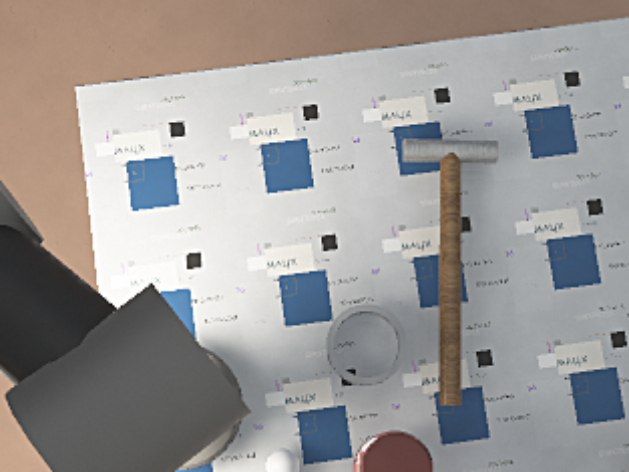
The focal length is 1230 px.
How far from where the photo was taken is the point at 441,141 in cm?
144.7

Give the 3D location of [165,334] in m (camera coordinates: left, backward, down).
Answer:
(0.091, -0.758, 0.061)

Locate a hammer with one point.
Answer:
(451, 244)

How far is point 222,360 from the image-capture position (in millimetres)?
1386

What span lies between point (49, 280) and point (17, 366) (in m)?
0.060

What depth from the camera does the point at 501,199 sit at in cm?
145.9

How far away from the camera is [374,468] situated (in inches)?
51.01

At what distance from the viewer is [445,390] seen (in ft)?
4.570

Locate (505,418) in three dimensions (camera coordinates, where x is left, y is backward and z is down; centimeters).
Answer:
(-22.0, -141.2, 21.0)

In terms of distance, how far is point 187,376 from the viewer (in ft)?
2.476

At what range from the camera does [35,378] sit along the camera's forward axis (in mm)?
775

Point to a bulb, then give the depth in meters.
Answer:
[280, 470], 1.360 meters

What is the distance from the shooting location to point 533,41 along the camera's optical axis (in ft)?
4.910
